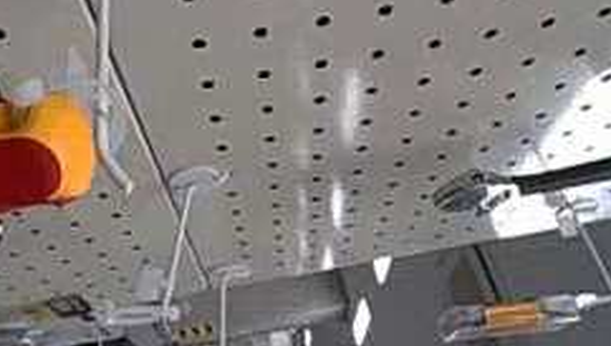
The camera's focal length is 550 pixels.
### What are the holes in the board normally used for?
Attaching hooks to hang things

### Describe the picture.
A tilted view of a pale perforated board with several hooks, a yellow and red object at the left, and a metal-headed tool with a dark handle at the right.

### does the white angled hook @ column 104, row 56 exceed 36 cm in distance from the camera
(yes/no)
No

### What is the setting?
It looks like a light-coloured pegboard display with hooks and items hanging on it.

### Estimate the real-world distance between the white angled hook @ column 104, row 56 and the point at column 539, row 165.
36 cm

